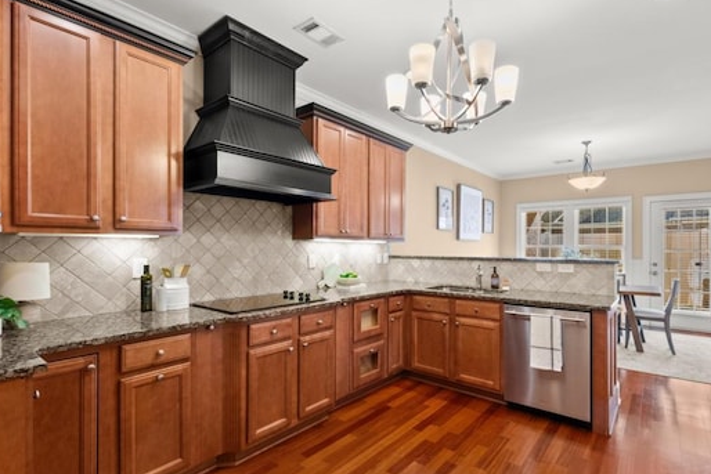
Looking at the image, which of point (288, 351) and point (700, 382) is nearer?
point (288, 351)

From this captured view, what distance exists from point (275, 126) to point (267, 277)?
48.2 inches

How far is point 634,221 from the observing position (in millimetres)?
5990

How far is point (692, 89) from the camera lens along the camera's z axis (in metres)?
3.31

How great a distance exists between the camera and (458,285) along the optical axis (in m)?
3.88

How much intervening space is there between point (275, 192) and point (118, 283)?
43.9 inches

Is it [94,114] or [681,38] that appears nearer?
[94,114]

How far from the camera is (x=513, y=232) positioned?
24.2ft

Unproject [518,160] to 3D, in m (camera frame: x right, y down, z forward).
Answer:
(2.79, -1.30, 6.28)

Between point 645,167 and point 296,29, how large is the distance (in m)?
6.16

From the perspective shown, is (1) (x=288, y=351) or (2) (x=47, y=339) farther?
(1) (x=288, y=351)

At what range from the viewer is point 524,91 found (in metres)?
3.51

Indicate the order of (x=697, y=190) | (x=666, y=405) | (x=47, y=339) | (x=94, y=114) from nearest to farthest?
(x=47, y=339) → (x=94, y=114) → (x=666, y=405) → (x=697, y=190)

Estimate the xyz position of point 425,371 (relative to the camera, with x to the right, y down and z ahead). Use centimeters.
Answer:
(67, 126, 351)

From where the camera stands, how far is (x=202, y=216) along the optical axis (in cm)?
280

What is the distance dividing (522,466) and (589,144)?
4.66m

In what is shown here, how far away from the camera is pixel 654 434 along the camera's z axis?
2.50 m

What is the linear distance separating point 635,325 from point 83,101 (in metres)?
5.56

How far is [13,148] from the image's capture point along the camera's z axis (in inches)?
73.8

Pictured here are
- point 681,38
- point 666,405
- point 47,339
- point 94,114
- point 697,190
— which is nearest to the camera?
point 47,339

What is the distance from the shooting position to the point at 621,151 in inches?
217

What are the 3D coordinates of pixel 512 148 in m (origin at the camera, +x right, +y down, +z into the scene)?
(2.37, -1.32, 5.52)

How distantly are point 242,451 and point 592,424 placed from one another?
2385mm
